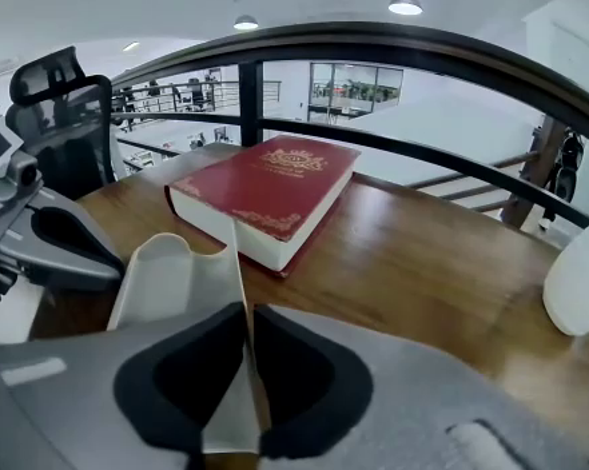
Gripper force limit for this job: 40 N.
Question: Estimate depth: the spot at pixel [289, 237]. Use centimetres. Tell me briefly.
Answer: Around 15.5 cm.

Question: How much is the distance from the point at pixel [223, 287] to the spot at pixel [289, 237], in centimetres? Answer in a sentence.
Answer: I get 6.9 cm.

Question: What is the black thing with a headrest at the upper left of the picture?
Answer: It is a mesh-backed office chair.

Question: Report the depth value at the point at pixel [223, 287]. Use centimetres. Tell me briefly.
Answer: 16.0 cm, roughly.

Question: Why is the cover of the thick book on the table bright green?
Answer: It's actually dark red.

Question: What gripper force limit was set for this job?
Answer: 40 N

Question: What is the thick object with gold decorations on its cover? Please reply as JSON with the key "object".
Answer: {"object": "book"}

